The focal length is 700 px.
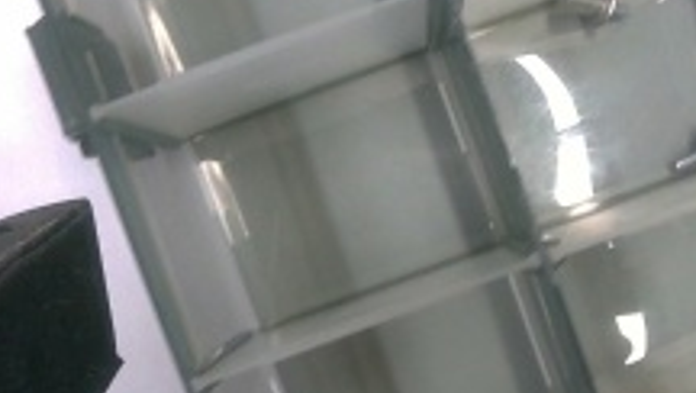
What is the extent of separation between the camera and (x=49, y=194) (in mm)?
166

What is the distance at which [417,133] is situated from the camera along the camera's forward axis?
0.156 m

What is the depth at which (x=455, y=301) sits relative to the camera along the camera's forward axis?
0.155 m

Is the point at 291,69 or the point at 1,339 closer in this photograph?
the point at 1,339

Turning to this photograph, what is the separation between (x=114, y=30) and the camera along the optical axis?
0.164m

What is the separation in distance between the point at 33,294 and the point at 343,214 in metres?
0.090

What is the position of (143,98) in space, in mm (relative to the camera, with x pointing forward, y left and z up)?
(120, 33, 16)

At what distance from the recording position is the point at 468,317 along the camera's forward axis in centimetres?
15.5

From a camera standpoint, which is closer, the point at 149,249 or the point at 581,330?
the point at 149,249

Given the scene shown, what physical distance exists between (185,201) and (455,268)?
6.3cm

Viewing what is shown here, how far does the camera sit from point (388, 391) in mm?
157

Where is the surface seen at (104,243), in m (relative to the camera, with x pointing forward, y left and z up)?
(0.164, 0.055, -0.011)

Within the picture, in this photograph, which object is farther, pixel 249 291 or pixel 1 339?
pixel 249 291

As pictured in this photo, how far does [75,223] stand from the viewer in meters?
0.083

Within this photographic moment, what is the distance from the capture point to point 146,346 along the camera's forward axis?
162 mm

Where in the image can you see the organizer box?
(497, 252)

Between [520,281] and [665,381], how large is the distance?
40 millimetres
